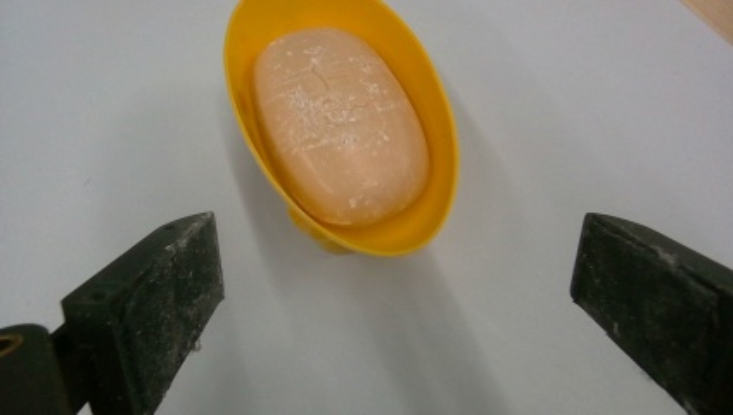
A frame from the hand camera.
From the point at column 619, row 101, how far is the point at column 569, row 64? In centimeters, please.
3.3 centimeters.

In this picture, how far from the camera is the yellow oval plastic dish? In centimeters, please.
13.5 centimeters.

does the point at column 265, row 389 exceed 6 centimeters in distance from the camera
Yep.

